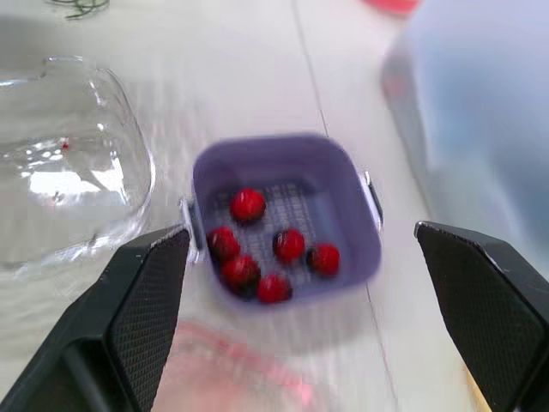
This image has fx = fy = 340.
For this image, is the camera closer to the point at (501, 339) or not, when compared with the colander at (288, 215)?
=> Yes.
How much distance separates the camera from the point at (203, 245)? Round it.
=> 9 in.
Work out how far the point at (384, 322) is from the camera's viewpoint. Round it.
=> 12 in.
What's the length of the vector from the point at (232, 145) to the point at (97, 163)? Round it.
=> 5 in.
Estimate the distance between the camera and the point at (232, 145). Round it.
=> 11 in.
